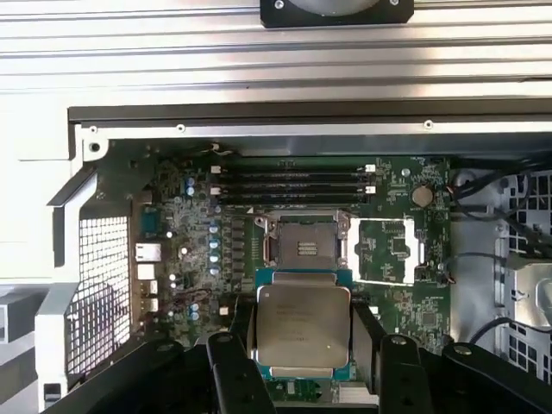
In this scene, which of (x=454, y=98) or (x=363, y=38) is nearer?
(x=454, y=98)

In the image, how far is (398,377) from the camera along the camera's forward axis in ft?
0.292

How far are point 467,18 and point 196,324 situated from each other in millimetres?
426

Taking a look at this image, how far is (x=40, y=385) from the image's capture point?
0.195m

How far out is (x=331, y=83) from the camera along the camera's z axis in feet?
1.166

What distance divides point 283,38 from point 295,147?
5.45 inches

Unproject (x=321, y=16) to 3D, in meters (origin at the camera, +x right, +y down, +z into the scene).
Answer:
(0.047, -0.205, 0.357)

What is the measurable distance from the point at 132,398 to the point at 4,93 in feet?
1.380

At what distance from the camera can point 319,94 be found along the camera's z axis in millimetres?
355

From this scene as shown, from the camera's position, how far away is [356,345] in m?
0.147

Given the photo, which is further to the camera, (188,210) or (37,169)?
(188,210)

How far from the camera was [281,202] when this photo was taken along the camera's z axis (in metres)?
0.339

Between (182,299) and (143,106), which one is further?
(182,299)

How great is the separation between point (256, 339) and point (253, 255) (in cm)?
18.4

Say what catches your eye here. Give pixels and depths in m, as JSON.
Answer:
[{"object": "green board", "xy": [189, 216], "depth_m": 0.342}]

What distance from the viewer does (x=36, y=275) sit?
37.0 cm

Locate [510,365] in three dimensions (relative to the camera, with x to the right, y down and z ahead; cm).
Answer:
(6.8, 4.5, 9.8)

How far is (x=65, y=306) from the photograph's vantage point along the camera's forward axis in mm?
197
